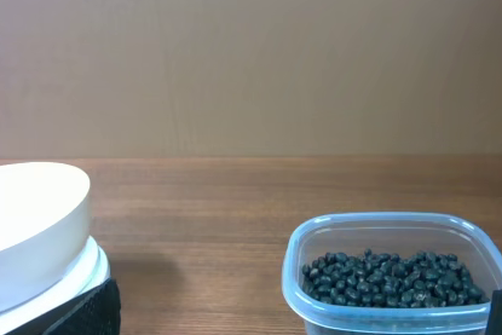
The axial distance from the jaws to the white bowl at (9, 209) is 25.3 centimeters.
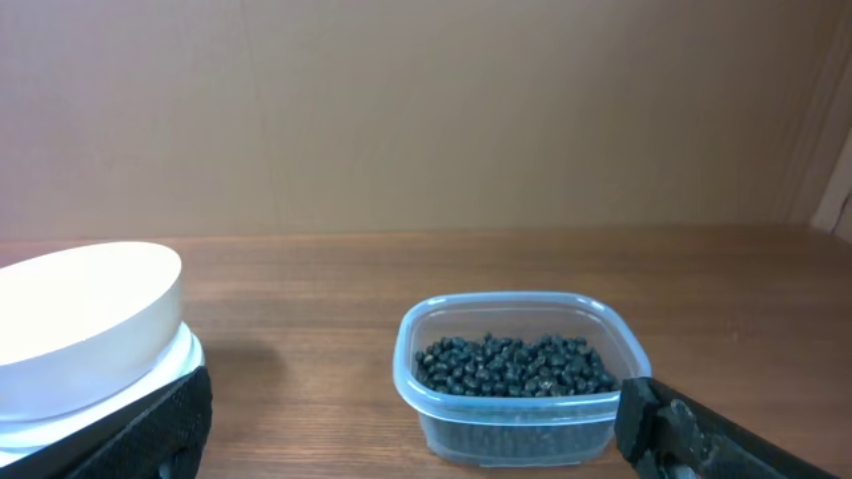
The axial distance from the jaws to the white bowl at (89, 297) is 25.1 centimeters.
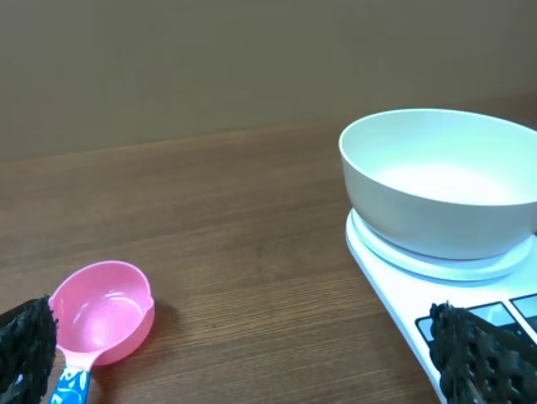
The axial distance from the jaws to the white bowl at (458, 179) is 26.9 centimeters.
